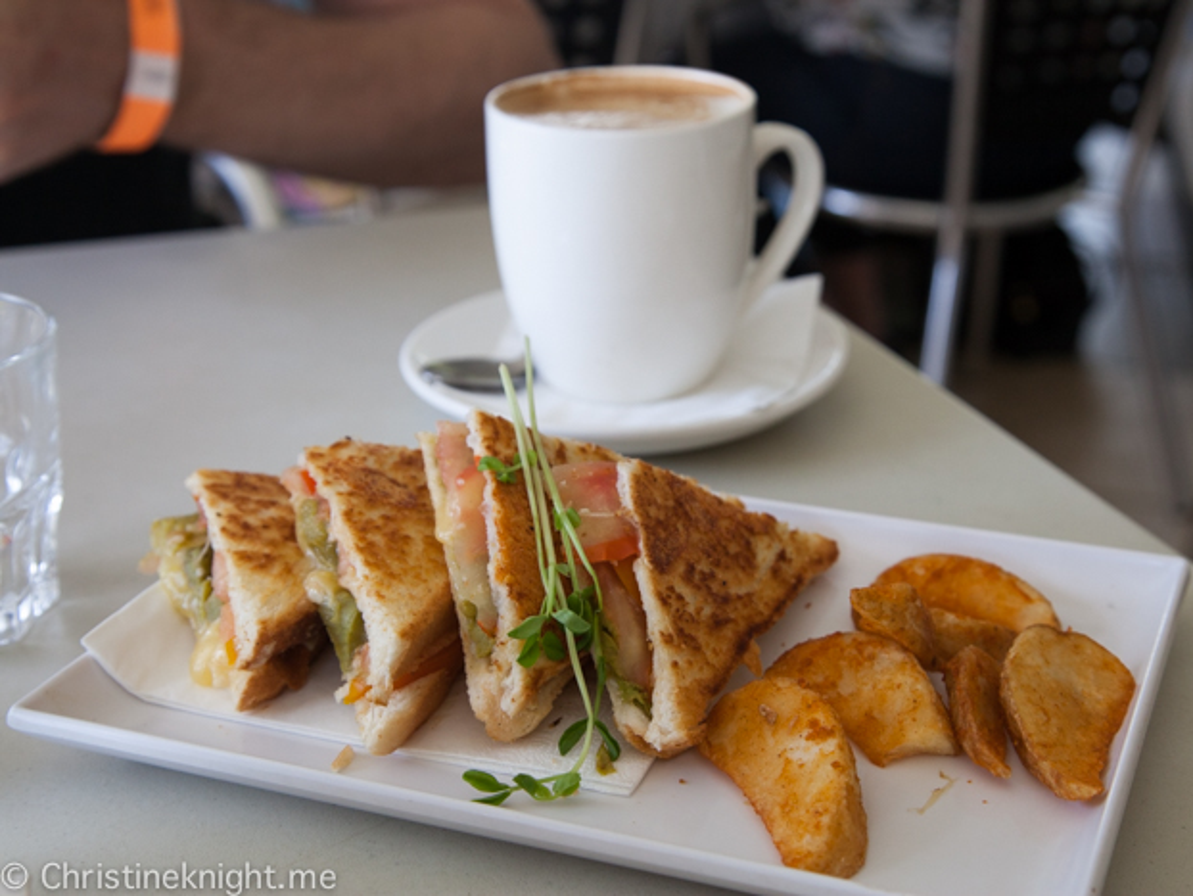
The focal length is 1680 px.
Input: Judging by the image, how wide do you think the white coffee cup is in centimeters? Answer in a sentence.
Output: That'd be about 10.2 cm.
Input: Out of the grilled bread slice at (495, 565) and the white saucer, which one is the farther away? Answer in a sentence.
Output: The white saucer is deeper.
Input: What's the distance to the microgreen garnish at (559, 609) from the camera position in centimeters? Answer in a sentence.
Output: The depth is 39.7 cm.
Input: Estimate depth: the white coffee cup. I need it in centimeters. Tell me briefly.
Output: Roughly 52.4 cm from the viewpoint.
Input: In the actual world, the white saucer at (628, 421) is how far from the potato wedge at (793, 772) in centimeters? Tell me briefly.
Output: Approximately 19.0 cm.
